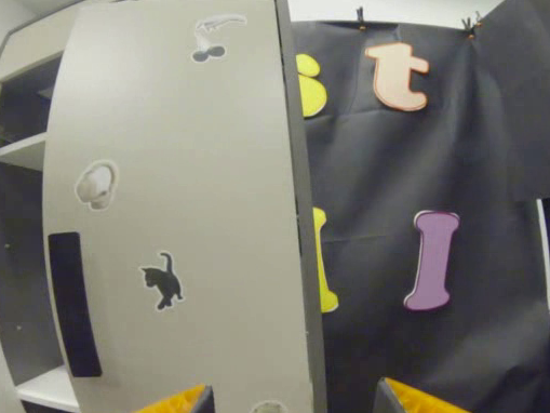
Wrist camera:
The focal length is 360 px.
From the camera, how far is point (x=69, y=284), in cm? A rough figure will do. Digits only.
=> 33
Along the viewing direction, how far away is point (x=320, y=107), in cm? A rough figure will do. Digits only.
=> 94
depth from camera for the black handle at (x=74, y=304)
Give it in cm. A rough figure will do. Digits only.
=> 33
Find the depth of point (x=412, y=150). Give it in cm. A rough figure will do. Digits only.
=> 89
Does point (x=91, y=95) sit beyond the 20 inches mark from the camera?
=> No.
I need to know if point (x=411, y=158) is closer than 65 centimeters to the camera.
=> No.
